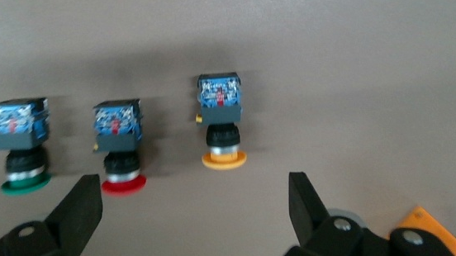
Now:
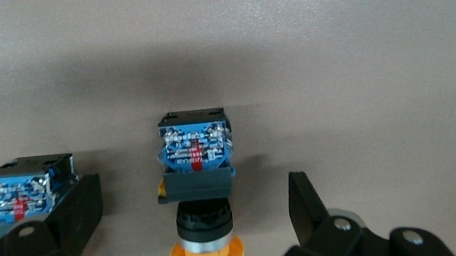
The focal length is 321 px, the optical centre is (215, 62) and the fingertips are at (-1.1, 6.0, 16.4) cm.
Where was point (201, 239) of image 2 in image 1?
[221, 146]
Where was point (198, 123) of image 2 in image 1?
[222, 78]
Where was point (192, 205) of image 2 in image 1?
[217, 126]
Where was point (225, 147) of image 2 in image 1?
[238, 93]
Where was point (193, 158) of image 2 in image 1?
[218, 99]
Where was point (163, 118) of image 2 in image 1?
[200, 76]
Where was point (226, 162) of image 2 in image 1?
[237, 102]
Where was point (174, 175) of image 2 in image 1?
[207, 109]
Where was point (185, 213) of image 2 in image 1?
[212, 131]
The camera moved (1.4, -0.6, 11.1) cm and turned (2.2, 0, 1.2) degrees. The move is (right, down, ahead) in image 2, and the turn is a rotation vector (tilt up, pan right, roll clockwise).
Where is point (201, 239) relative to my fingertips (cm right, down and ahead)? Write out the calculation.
Match in image 1: (221, 146)
Lens distortion: small
Corrected for the turn = (221, 146) rotated by (-2.2, 0, -1.2) degrees = (223, 159)
Disparity in y = 159 - 239 = -80 px
Pixels from centre = 159 - 62 = 97 px
Depth = (focal length * move down - pixels from centre * move ahead) / disparity = (321 * (-0.6) - 97 * 11.1) / (-80) = (-192.6 - 1076.7) / (-80) = -1269.3 / (-80) = 15.9 cm
Right of the camera = (x - centre x) * depth / focal length = (201 - 215) * 15.9 / 321 = -0.7 cm
Down from the camera = (y - centre y) * depth / focal length = (239 - 62) * 15.9 / 321 = 8.8 cm
Offset = (right, down, depth) - fingertips = (-0.7, 8.8, 15.9) - (-1.1, 6.0, 16.4) = (0.4, 2.8, -0.5) cm
Between the fingers? no
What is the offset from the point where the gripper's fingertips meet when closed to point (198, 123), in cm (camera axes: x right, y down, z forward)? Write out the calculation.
Match in image 1: (222, 78)
Lens distortion: small
Corrected for the turn = (222, 78) rotated by (-2.2, 0, -1.2) degrees = (222, 90)
Disparity in y = 90 - 123 = -33 px
Pixels from centre = 90 - 62 = 28 px
Depth = (focal length * move down - pixels from centre * move ahead) / disparity = (321 * (-0.6) - 28 * 11.1) / (-33) = (-192.6 - 310.8) / (-33) = -503.4 / (-33) = 15.3 cm
Right of the camera = (x - centre x) * depth / focal length = (198 - 215) * 15.3 / 321 = -0.8 cm
Down from the camera = (y - centre y) * depth / focal length = (123 - 62) * 15.3 / 321 = 2.9 cm
Offset = (right, down, depth) - fingertips = (-0.8, 2.9, 15.3) - (-1.1, 6.0, 16.4) = (0.3, -3.1, -1.1) cm
Between the fingers? no
